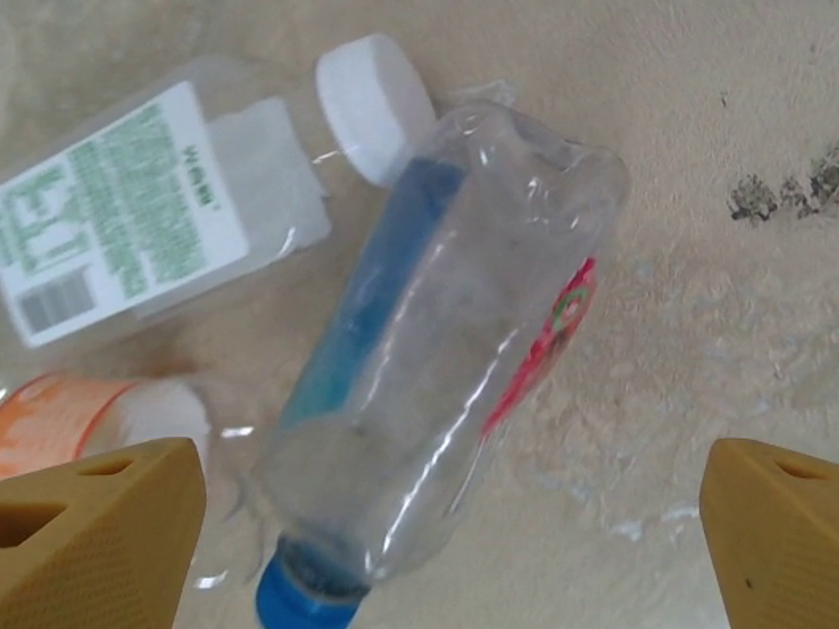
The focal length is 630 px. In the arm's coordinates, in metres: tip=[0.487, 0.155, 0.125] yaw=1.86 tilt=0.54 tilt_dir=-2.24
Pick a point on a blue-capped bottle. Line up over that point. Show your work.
Blue-capped bottle: pixel (428, 375)
Spot straight below the gripper: (531, 380)
Offset right in the picture ≈ -0.025 m
Offset up in the picture ≈ 0.000 m
Picture right, in the arm's axes = (cos(yaw), sin(yaw)) = (cos(1.86), sin(1.86)) = (-0.285, 0.958)
Picture up, in the arm's axes = (-sin(yaw), cos(yaw)) = (-0.958, -0.285)
Move = offset right × picture right + offset up × picture up = -0.025 × (-0.285, 0.958) + 0.000 × (-0.958, -0.285) = (0.007, -0.024) m
Goal = tip + move = (0.487, 0.155) + (0.007, -0.024) = (0.494, 0.131) m
Distance to move = √(0.007² + (-0.024)²) = 0.025 m
Lined up before moving (within 0.02 m)? 0.025 ≥ 0.02, so no
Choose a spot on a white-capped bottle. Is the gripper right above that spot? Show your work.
White-capped bottle: pixel (134, 208)
Spot straight below the gripper: (531, 380)
Offset right in the picture ≈ -0.118 m
Offset up in the picture ≈ 0.041 m
Picture right, in the arm's axes = (cos(yaw), sin(yaw)) = (cos(1.86), sin(1.86)) = (-0.285, 0.958)
Picture up, in the arm's axes = (-sin(yaw), cos(yaw)) = (-0.958, -0.285)
Move = offset right × picture right + offset up × picture up = -0.118 × (-0.285, 0.958) + 0.041 × (-0.958, -0.285) = (-0.006, -0.125) m
Goal = tip + move = (0.487, 0.155) + (-0.006, -0.125) = (0.481, 0.030) m
Distance to move = √((-0.006)² + (-0.125)²) = 0.125 m
Lined up (within 0.02 m)? 0.125 ≥ 0.02, so no
